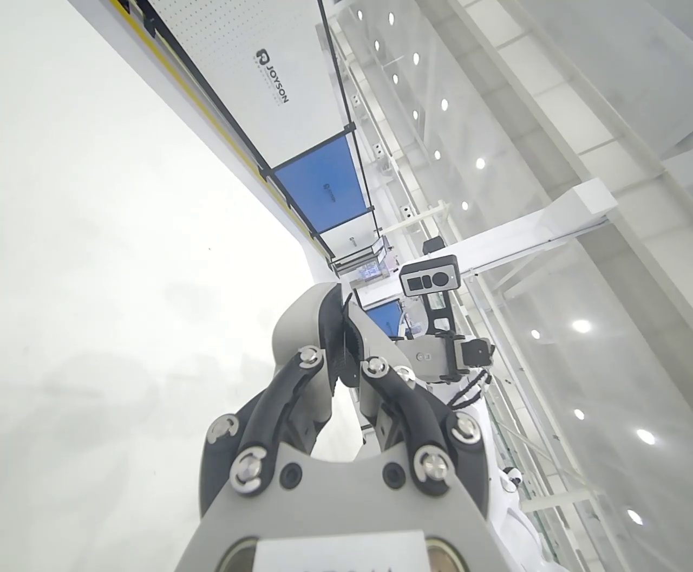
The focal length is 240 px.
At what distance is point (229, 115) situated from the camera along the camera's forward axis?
1580 mm

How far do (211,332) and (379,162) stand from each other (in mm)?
5122

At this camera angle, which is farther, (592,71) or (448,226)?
(448,226)

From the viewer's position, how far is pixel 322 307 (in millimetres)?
111

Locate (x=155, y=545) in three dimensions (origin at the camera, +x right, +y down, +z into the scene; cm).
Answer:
(-11.4, 15.7, 14.8)

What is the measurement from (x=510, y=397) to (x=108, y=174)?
5607 millimetres

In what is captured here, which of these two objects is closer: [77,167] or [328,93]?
[77,167]

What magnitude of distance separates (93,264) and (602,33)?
4.223 m

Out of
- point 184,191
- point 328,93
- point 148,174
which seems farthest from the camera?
point 328,93

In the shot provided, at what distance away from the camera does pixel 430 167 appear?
4.584m

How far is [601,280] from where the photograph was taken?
2719 mm

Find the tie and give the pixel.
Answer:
[345,346]

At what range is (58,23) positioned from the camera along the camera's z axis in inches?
7.66

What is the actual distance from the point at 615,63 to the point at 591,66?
0.212 metres

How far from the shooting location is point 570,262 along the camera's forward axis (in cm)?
299.5

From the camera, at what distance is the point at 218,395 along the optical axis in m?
0.237

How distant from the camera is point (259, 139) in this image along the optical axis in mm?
1743

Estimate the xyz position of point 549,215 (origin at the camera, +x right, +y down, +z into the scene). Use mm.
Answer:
(2359, -844, 2695)
